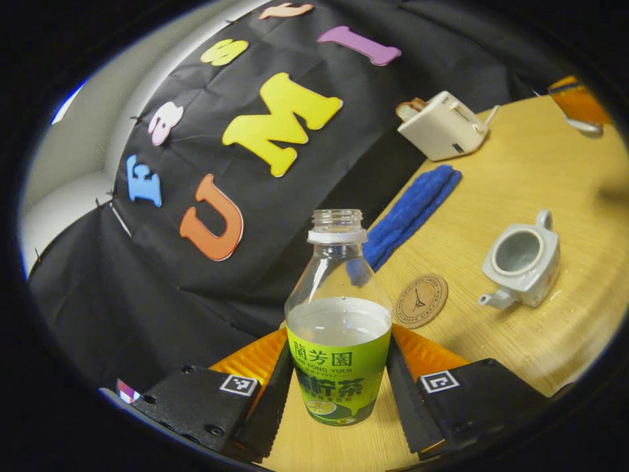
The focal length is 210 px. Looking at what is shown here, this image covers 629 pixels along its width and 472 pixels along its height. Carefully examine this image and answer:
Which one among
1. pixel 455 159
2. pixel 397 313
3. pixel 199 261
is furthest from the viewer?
pixel 199 261

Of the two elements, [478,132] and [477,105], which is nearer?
[478,132]

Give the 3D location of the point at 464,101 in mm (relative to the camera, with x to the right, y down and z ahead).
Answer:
(455, -500, 399)

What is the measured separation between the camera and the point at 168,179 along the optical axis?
0.63 metres

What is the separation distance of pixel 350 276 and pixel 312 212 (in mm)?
512

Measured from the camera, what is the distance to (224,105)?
528mm

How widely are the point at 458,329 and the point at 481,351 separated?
43mm

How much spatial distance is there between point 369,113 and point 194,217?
2.261 feet

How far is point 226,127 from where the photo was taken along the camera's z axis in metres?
0.55

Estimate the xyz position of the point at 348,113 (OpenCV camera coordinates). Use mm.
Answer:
(88, -412, 513)

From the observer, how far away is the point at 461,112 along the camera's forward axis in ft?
0.94

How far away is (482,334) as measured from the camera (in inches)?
4.71

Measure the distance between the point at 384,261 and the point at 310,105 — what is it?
0.54m

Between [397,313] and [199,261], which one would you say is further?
[199,261]

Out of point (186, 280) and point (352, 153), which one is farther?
point (186, 280)

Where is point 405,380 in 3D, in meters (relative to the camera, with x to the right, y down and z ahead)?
(0.036, 0.069, 0.062)

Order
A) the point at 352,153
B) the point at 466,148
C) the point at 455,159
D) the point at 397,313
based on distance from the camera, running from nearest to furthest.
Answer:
1. the point at 397,313
2. the point at 466,148
3. the point at 455,159
4. the point at 352,153

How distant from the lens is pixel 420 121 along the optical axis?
359 millimetres

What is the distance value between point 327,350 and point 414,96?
741 millimetres

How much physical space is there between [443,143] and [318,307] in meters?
0.49

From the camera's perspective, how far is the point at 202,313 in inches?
27.89

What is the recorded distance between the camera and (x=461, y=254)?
0.22 metres

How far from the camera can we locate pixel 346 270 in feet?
0.32
